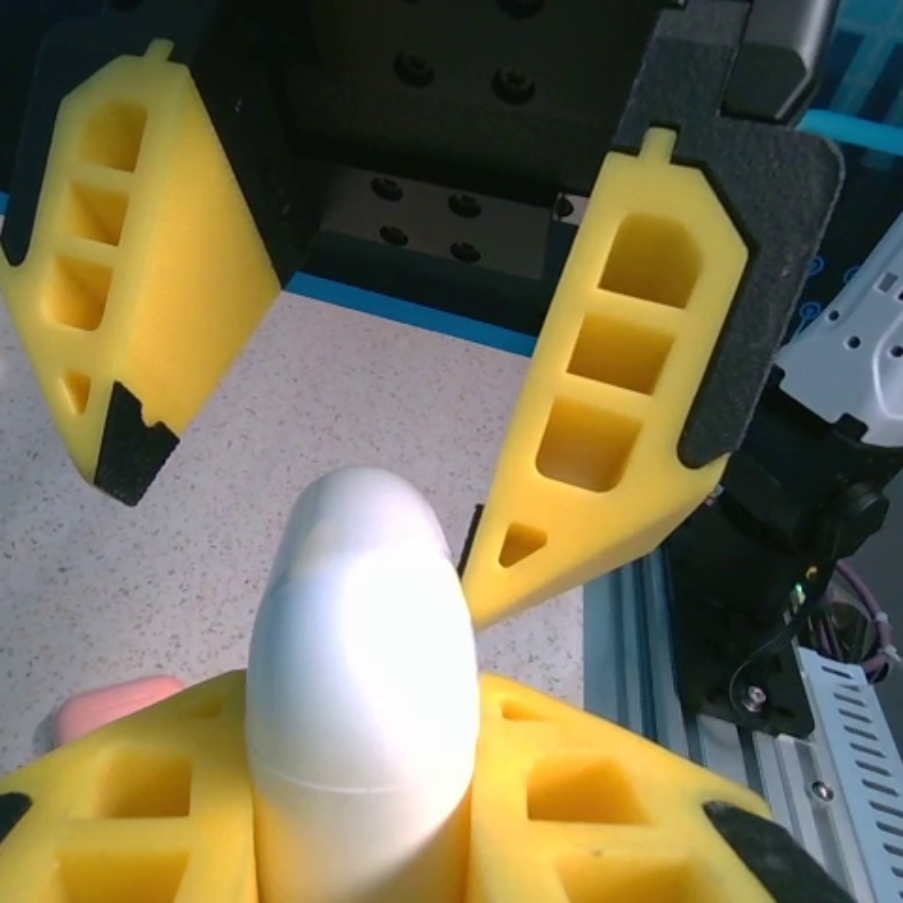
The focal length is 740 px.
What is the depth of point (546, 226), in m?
0.135
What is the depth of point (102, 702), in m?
0.318
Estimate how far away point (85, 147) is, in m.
0.106
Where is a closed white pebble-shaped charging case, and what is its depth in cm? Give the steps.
Location: (365, 657)
Edges: (245, 684), (476, 684)
Size in pixels = 476 − 245 = 231 px
Physical size ≈ 2.0 cm
Distance = focal length × physical size ÷ size in pixels = 740 × 2.0 ÷ 231 = 6.4 cm
